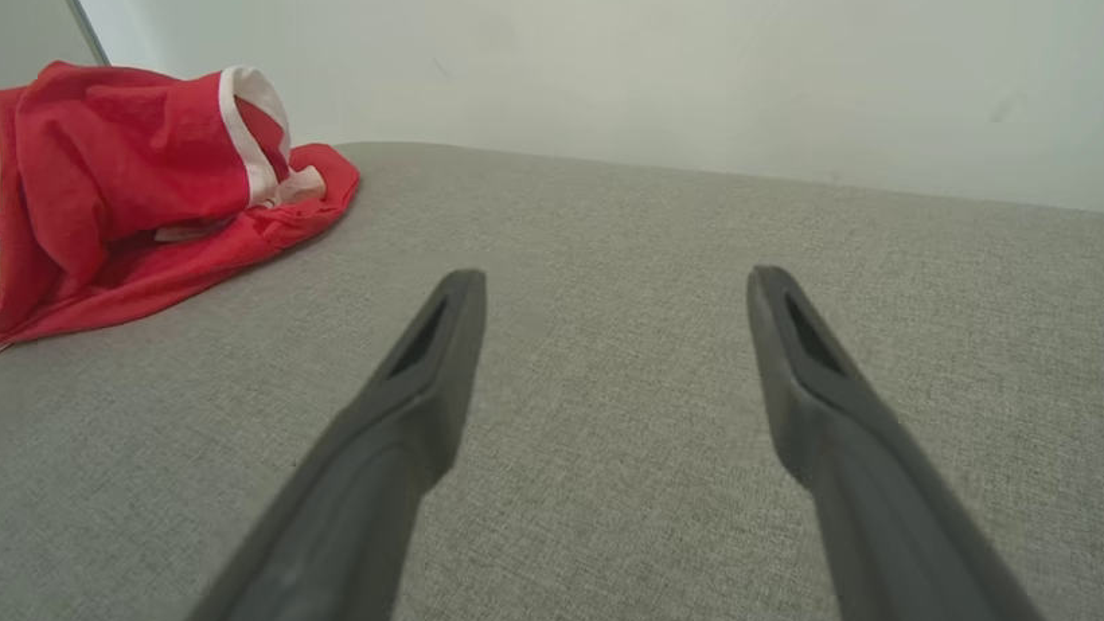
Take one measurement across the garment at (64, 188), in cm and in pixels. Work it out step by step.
Real size ≈ 13.8 cm
Edge pixels: (17, 89), (127, 320)
Size in the image = √((127 − 17)² + (320 − 89)²) = 256 px
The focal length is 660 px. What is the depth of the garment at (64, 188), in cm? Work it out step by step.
Distance = focal length × real size ÷ size in the image = 660 × 13.8 ÷ 256 = 35.6 cm
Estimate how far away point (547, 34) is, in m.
0.614
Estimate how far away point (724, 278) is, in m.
0.304
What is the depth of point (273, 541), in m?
0.062
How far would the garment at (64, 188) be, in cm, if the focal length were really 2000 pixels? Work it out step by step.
Distance = focal length × real size ÷ size in the image = 2000 × 13.8 ÷ 256 = 107.8 cm
